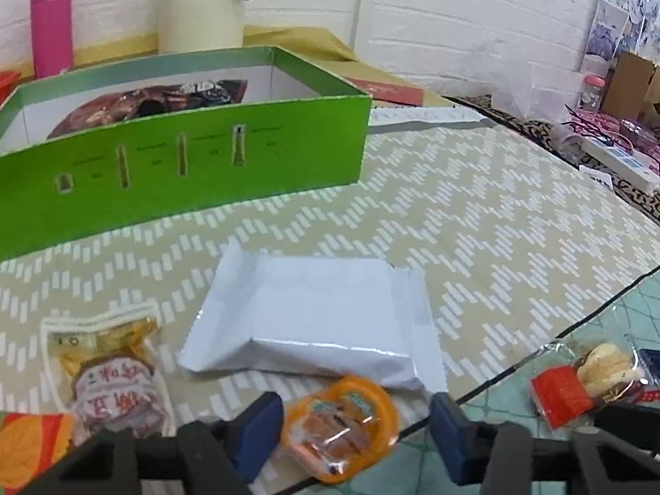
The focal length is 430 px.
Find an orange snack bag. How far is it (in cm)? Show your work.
Position in the image: (338, 430)
Edges: (295, 456), (391, 400)
Apparent span = √((391 - 295)² + (456 - 400)²) = 111 px
True span ≈ 3.9 cm
Depth = focal length · true span / apparent span = 430 · 3.9 / 111 = 15.1 cm
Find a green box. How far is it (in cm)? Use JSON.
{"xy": [31, 194], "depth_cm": 18.0}
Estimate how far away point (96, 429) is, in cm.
11.4
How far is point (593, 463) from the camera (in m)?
0.08
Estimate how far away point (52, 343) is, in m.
0.15
